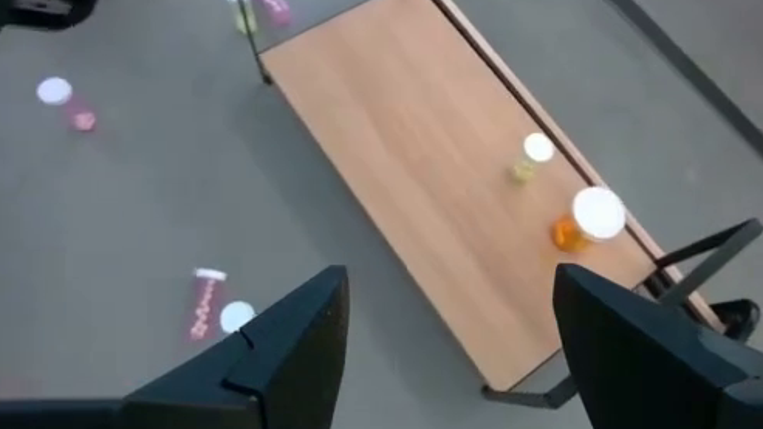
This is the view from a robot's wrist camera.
- Which way is the white cap located at x=599, y=209 from the gripper, left or right? Answer in JSON.
- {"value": "right"}
- How much farther forward along the gripper's axis is the white cap located at x=599, y=209 than the fingertips (centimeters)? Round it. Answer in JSON.
- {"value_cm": 29}
